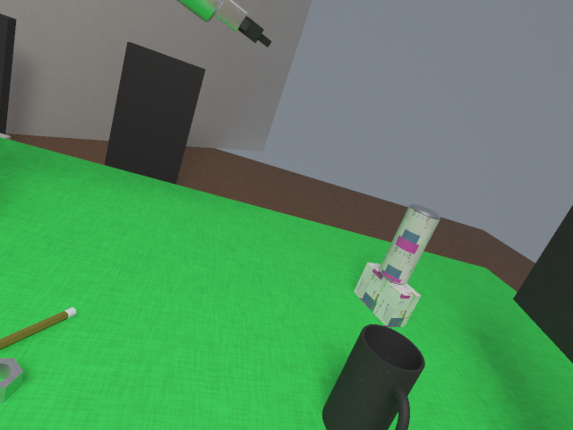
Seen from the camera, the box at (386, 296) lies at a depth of 63 cm.
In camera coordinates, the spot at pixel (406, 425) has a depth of 31 cm.
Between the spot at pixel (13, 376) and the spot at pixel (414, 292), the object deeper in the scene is the spot at pixel (414, 292).
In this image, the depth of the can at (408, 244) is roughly 60 cm.
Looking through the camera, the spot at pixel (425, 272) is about 94 cm away.
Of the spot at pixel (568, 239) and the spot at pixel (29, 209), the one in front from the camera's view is the spot at pixel (568, 239).
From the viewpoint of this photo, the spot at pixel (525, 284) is 53 cm away.
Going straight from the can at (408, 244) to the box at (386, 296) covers 10 cm.
